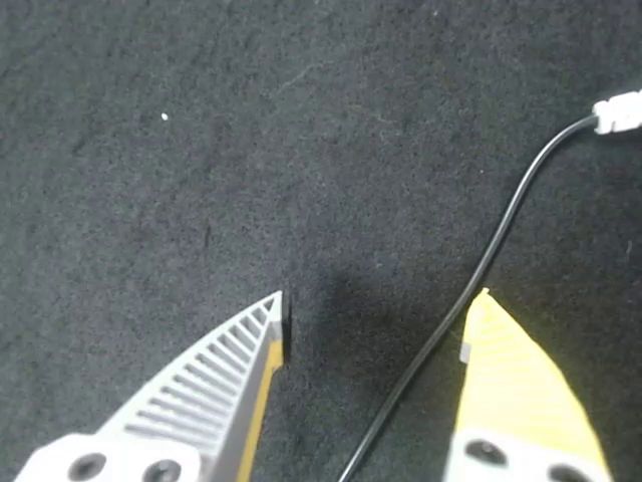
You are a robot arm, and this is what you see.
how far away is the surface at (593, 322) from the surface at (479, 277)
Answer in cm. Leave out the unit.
3.5

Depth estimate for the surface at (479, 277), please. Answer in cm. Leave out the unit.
13.7

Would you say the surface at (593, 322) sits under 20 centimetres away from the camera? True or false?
True

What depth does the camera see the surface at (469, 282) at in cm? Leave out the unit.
13.7

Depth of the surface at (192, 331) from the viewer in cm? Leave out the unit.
14.7

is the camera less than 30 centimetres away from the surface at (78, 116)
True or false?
True

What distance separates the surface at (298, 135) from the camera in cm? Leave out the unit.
14.2

